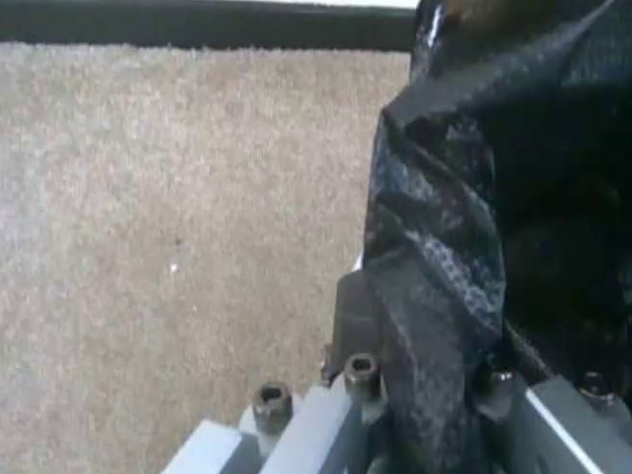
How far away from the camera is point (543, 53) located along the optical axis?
0.361 feet

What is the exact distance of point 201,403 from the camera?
17.93 inches

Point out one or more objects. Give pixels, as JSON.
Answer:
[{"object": "trash bag", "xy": [432, 306]}]

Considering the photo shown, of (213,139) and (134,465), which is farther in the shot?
(213,139)

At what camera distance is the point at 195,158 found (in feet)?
1.774

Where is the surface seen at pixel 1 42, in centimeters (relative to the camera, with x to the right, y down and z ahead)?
(-35.0, -16.5, 56.3)

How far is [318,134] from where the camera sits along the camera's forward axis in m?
0.568

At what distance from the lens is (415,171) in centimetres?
11.5

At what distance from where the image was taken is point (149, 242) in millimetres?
504

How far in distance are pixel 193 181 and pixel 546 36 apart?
0.462 metres

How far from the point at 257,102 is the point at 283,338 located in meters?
0.220

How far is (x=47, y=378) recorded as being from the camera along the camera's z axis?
45.1cm

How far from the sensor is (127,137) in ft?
1.774

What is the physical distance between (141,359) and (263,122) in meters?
0.236

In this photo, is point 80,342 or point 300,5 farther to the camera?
point 300,5

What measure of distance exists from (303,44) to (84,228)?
0.297 meters

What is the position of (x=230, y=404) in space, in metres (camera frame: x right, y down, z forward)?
(-0.078, 0.119, 0.458)
